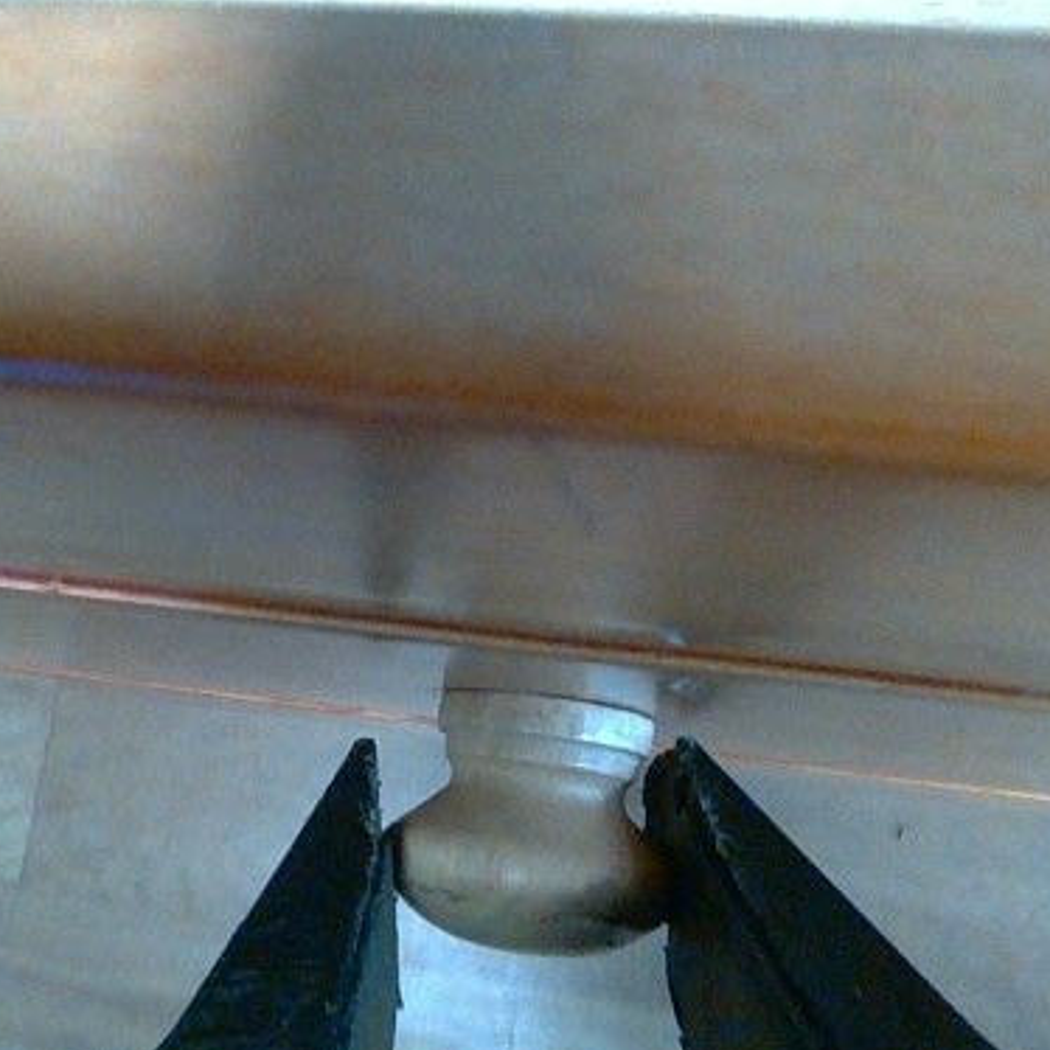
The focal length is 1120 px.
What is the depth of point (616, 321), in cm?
6.4
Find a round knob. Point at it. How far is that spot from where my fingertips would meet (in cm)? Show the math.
Where the fingertips would meet: at (494, 772), depth ≈ 10.0 cm
Round knob: at (526, 857), depth ≈ 8.7 cm
Ahead = object depth - fingertip depth = 8.7 - 10.0 = -1.3 cm
Right of the fingertips ≈ 0.1 cm
Down from the fingertips ≈ 0.4 cm
Distance = sqrt(ahead^2 + right^2 + down^2) = sqrt((-1.3)^2 + 0.1^2 + 0.4^2) = 1.4 cm
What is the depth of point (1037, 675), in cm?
8.1
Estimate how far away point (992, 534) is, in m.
0.07
